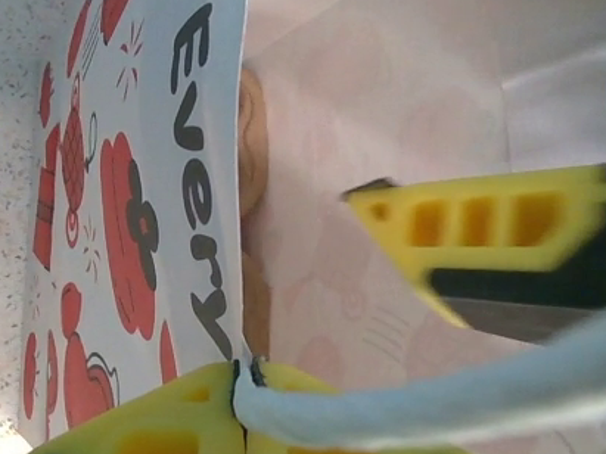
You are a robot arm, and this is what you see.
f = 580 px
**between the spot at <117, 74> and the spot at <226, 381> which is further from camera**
The spot at <117, 74>.

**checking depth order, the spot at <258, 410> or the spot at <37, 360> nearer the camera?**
The spot at <258, 410>.

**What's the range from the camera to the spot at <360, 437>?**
6.7 cm.

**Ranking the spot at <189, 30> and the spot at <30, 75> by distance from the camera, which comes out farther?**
The spot at <30, 75>.

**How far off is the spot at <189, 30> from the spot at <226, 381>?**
7.7 cm.

